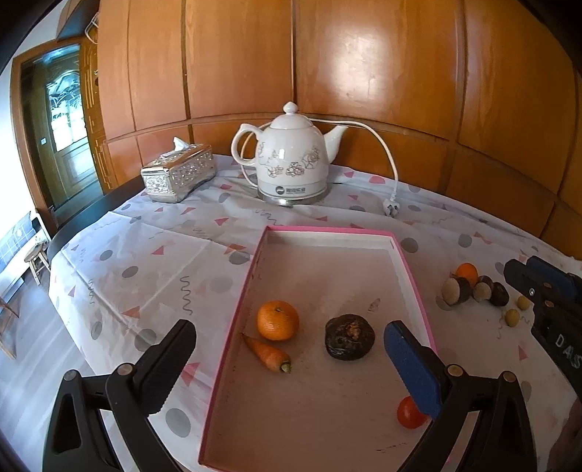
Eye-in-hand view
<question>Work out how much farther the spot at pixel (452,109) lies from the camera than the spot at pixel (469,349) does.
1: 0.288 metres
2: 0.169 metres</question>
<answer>2</answer>
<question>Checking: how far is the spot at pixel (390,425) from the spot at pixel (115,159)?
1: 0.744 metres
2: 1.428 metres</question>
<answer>2</answer>
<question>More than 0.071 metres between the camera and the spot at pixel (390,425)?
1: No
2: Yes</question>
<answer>2</answer>
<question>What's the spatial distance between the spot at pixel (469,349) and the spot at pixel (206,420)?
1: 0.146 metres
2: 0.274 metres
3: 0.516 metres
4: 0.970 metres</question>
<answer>2</answer>
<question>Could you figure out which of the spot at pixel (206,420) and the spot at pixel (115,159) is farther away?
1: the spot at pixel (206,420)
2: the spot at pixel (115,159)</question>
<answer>2</answer>
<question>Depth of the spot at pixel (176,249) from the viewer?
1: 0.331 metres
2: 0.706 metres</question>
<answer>1</answer>
